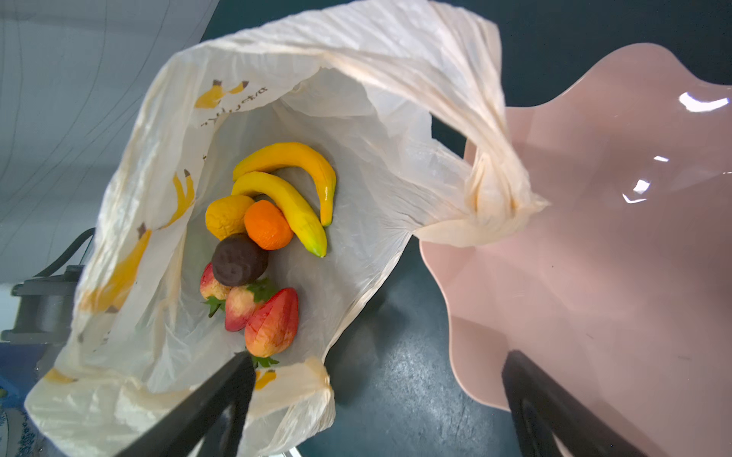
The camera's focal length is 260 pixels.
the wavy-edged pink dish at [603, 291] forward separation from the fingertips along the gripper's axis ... 9.3 cm
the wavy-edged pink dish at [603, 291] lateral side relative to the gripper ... Right
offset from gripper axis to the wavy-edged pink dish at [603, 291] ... Right 17.9 cm; down 4.1 cm
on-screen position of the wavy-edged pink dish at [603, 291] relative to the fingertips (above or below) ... Above
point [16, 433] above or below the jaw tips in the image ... Below
